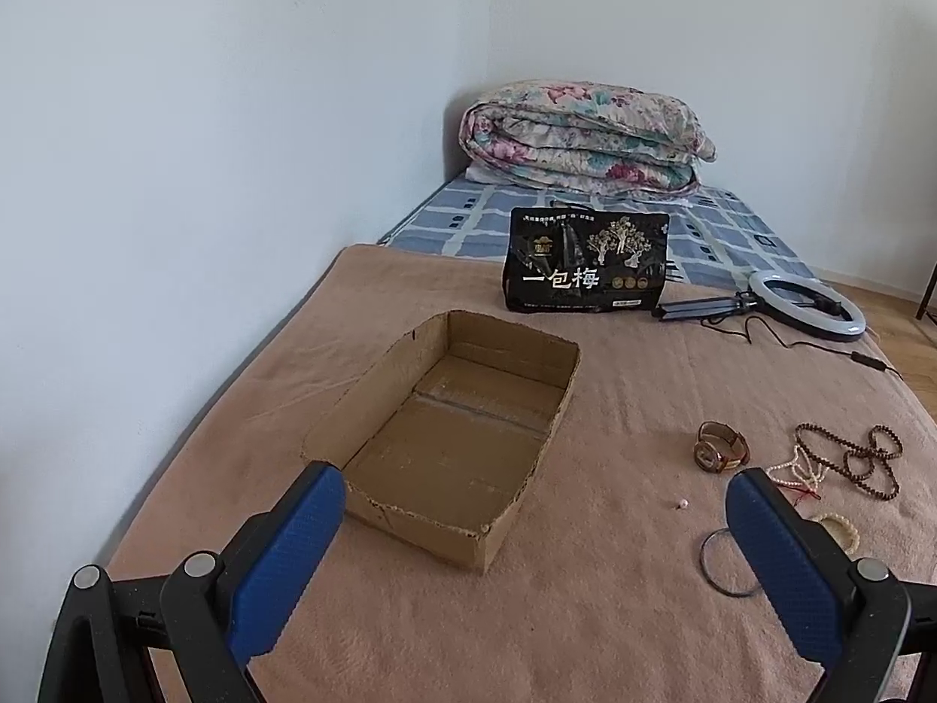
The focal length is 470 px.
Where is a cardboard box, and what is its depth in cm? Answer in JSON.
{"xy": [439, 437], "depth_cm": 43.2}
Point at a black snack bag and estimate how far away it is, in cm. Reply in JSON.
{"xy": [568, 257], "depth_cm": 64.0}
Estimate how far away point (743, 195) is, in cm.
170.3
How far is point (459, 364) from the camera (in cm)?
52.9
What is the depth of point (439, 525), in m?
0.284
